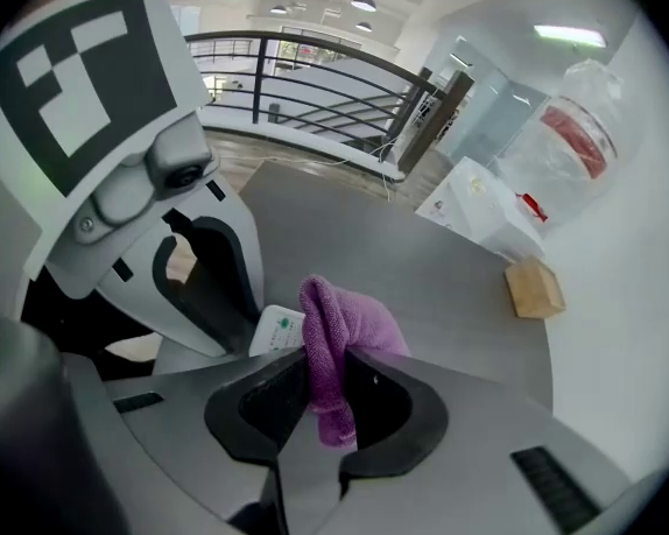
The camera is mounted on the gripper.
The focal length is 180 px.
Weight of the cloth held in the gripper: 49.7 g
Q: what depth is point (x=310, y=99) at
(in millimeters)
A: approx. 1677 millimetres
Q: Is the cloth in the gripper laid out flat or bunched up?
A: The cloth is bunched up between the gripper's jaws.
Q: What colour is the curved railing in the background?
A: The railing is mostly black or very dark.
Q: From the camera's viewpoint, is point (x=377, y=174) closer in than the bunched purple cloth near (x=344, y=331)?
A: no
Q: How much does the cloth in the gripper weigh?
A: 49.7 g
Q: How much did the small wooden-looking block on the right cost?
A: I can't tell what the block cost from a photo.
